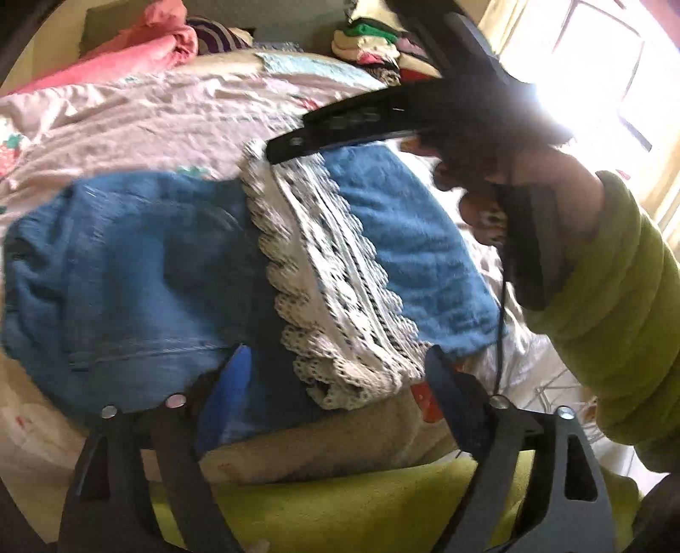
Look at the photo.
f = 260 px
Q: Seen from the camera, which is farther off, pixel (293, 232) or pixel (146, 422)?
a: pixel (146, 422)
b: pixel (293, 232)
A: b
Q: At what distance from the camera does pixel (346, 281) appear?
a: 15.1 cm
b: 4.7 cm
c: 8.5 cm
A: a
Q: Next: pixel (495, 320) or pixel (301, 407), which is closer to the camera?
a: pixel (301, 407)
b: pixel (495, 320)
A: a
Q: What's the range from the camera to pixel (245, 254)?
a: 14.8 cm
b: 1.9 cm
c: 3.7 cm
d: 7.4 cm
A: a
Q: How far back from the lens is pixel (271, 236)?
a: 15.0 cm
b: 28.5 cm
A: a
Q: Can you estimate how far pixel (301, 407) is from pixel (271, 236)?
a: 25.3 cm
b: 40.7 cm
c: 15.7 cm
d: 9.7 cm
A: d
